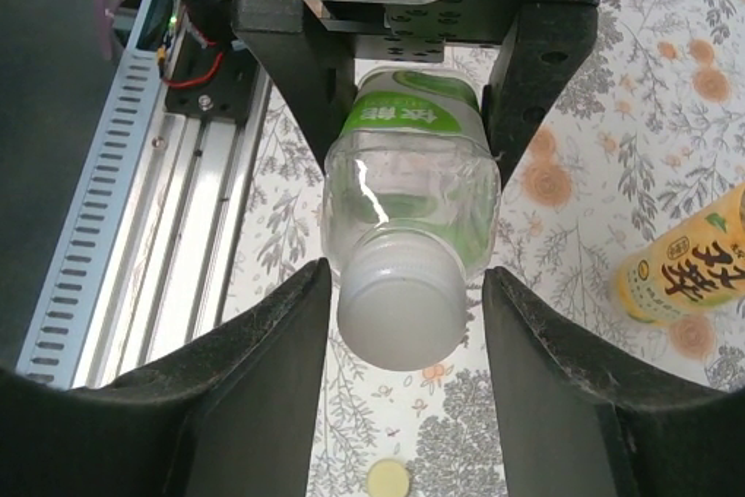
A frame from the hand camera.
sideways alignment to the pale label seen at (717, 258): 18.6 cm right
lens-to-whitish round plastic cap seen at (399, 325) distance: 14.0 cm
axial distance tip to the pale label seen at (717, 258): 11.8 cm
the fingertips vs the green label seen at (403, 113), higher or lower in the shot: lower
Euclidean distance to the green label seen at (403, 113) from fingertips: 6.6 cm
